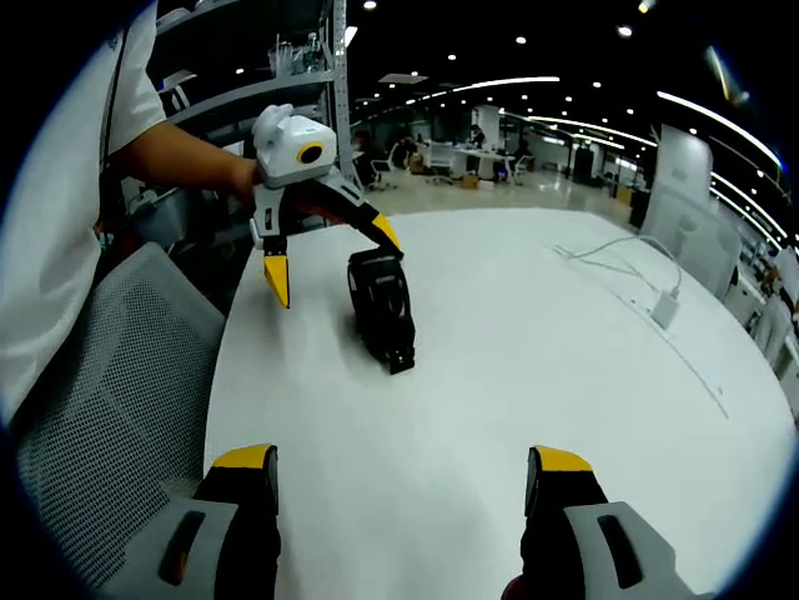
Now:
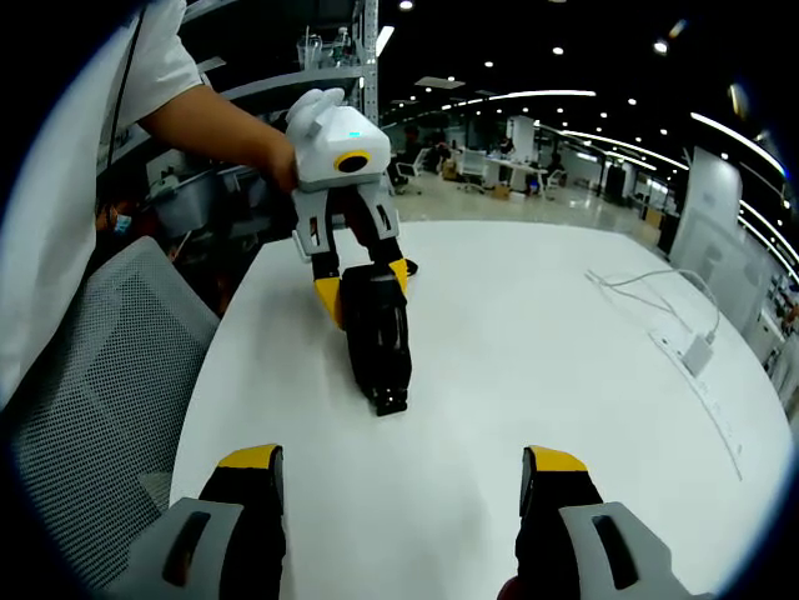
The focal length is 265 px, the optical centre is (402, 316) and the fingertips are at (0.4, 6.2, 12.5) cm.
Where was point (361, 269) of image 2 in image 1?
[366, 253]
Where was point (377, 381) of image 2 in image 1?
[388, 346]
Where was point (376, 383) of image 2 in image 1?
[387, 347]
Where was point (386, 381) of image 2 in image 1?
[396, 344]
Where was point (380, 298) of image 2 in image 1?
[387, 274]
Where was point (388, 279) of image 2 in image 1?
[390, 259]
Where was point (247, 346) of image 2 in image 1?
[259, 340]
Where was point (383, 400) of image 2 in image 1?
[395, 359]
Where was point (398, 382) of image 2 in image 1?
[405, 343]
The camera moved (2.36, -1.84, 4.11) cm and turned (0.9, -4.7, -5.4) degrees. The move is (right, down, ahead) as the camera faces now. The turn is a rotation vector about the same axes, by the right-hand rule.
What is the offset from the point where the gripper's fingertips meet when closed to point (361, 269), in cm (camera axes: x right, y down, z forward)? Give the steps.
Match in image 1: (366, 253)
Lens distortion: small
Without the rotation = (366, 253) rotated by (-0.9, 4.7, 5.4) degrees = (394, 256)
Disparity in x = 394 − 361 = 33 px
Pixels from centre = 394 − 402 = -8 px
Depth = (focal length × move right − pixels from centre × move ahead) ÷ disparity = (265 × 2.36 − (-8) × 4.11) ÷ 33 = (625.4 − (-32.88)) ÷ 33 = 658.28 ÷ 33 = 19.9 cm
Right of the camera = (x − centre x) × depth ÷ focal length = (361 − 402) × 19.9 ÷ 265 = -3.1 cm
Down from the camera = (y − centre y) × depth ÷ focal length = (269 − 316) × 19.9 ÷ 265 = -3.5 cm
Offset = (right, down, depth) − fingertips = (-3.1, -3.5, 19.9) − (0.4, 6.2, 12.5) = (-3.5, -9.7, 7.4) cm
If I closed now, would that point be between the fingertips? no
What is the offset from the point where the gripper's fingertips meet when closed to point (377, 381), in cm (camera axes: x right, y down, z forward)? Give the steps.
Match in image 1: (388, 346)
Lens distortion: small
Without the rotation = (388, 346) rotated by (-0.9, 4.7, 5.4) degrees = (407, 350)
Disparity in y = 350 − 381 = -31 px
Pixels from centre = 350 − 316 = 34 px
Depth = (focal length × move down − pixels from centre × move ahead) ÷ disparity = (265 × (-1.84) − 34 × 4.11) ÷ (-31) = (-487.6 − 139.74) ÷ (-31) = -627.34 ÷ (-31) = 20.2 cm
Right of the camera = (x − centre x) × depth ÷ focal length = (377 − 402) × 20.2 ÷ 265 = -1.9 cm
Down from the camera = (y − centre y) × depth ÷ focal length = (381 − 316) × 20.2 ÷ 265 = 5.0 cm
Offset = (right, down, depth) − fingertips = (-1.9, 5.0, 20.2) − (0.4, 6.2, 12.5) = (-2.3, -1.2, 7.7) cm
If I closed now, would that point be between the fingertips? no
